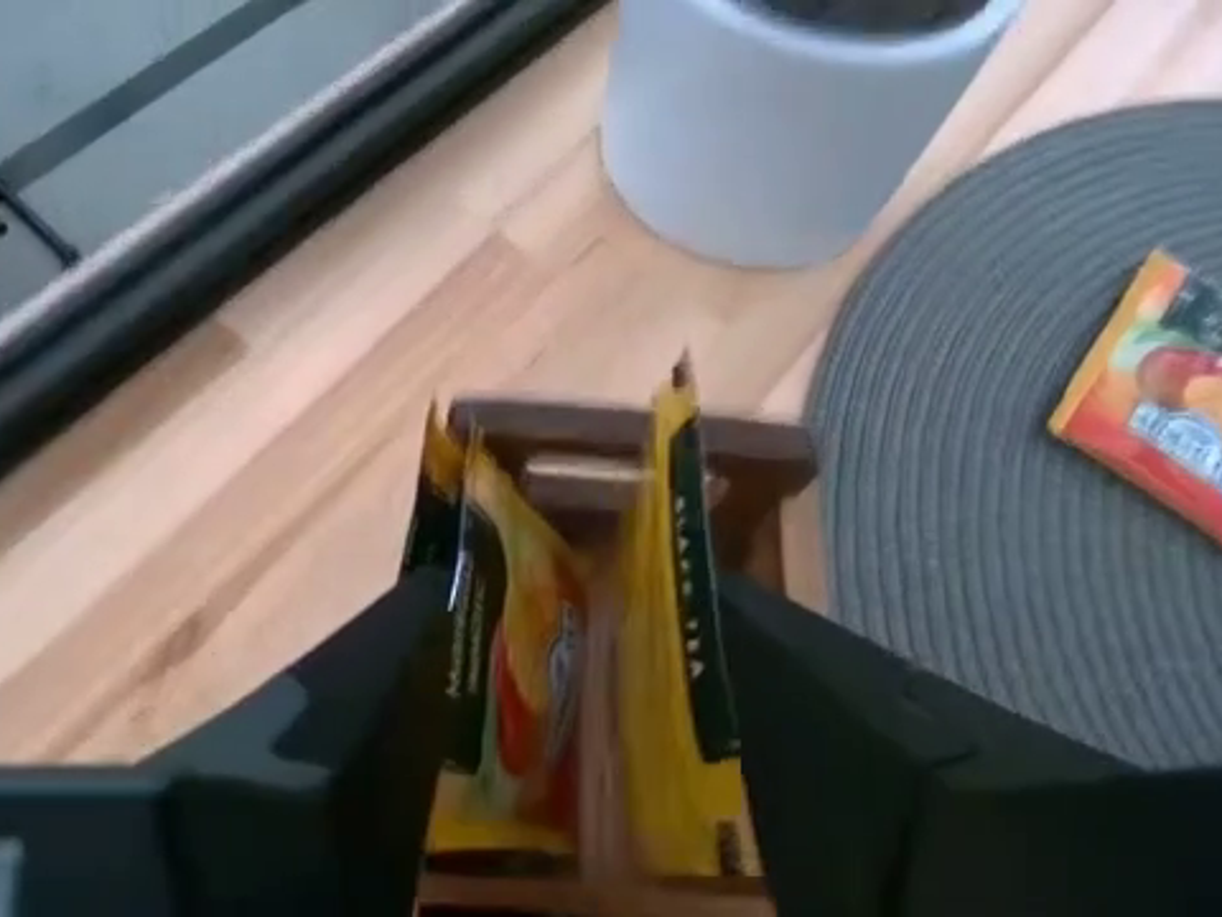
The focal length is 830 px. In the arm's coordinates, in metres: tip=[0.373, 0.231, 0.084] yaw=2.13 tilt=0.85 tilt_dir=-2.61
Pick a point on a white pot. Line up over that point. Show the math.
White pot: at (777, 115)
Going straight down, the gripper lands at: (556, 680)
Offset right in the image ≈ 0.056 m
Offset up in the image ≈ 0.131 m
Image right, in the arm's axes = (cos(yaw), sin(yaw)) = (cos(2.13), sin(2.13)) = (-0.531, 0.848)
Image up, in the arm's axes = (-sin(yaw), cos(yaw)) = (-0.848, -0.531)
Move = offset right * image right + offset up * image up = 0.056 * (-0.531, 0.848) + 0.131 * (-0.848, -0.531) = (-0.141, -0.022) m
Target = tip + move = (0.373, 0.231) + (-0.141, -0.022) = (0.232, 0.209) m
Distance to move = sqrt((-0.141)^2 + (-0.022)^2) = 0.143 m
Lined up already (within 0.02 m)? 0.143 >= 0.02, so no
